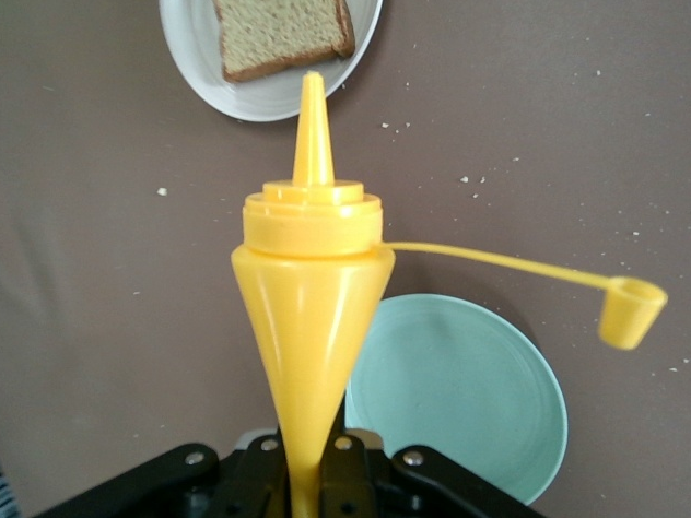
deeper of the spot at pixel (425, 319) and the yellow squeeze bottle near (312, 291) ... the spot at pixel (425, 319)
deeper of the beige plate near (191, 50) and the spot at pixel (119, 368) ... the spot at pixel (119, 368)
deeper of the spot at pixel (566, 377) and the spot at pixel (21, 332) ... the spot at pixel (21, 332)
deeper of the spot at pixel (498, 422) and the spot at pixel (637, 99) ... the spot at pixel (498, 422)
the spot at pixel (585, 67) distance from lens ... 11 inches
